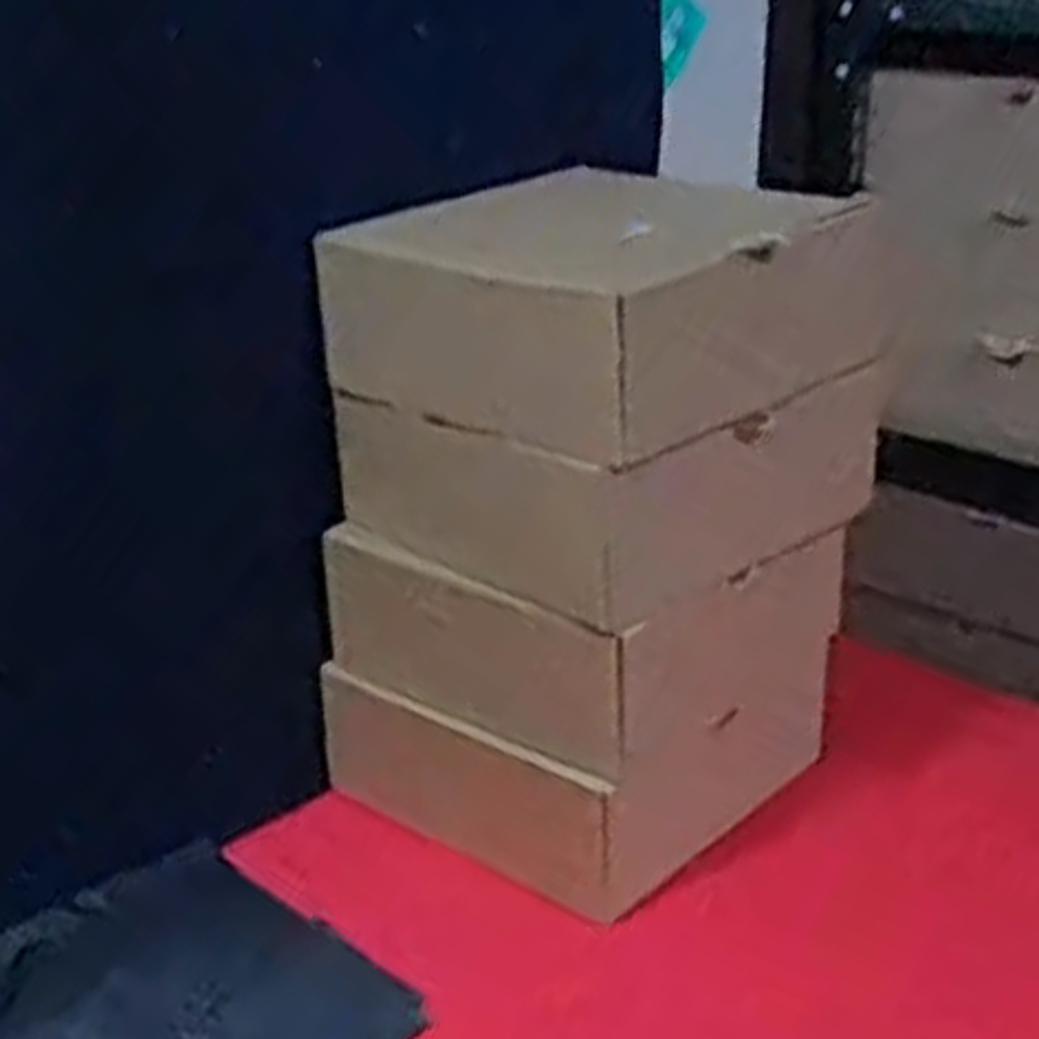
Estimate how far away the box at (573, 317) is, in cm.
102.1
